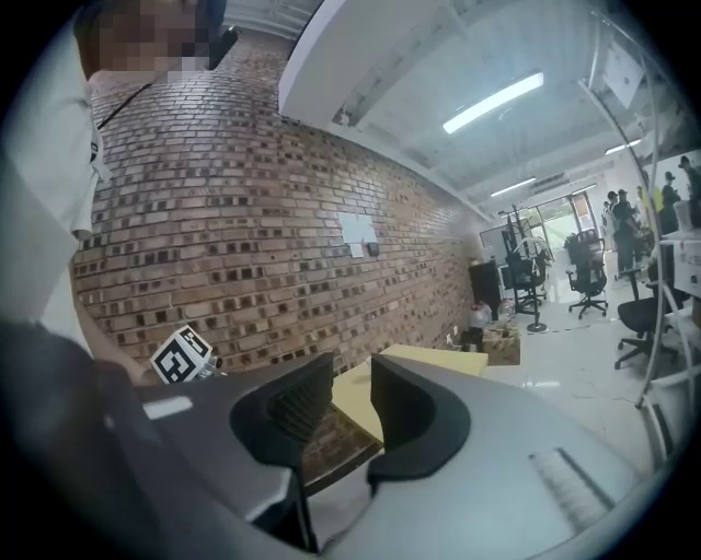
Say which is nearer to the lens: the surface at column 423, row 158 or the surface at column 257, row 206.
The nearer one is the surface at column 257, row 206.
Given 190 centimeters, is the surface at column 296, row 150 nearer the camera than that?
yes
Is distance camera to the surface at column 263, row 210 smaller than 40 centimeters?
no
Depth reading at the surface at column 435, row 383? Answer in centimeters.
About 6.6 centimeters from the camera.
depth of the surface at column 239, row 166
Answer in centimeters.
It's roughly 69.8 centimeters from the lens.
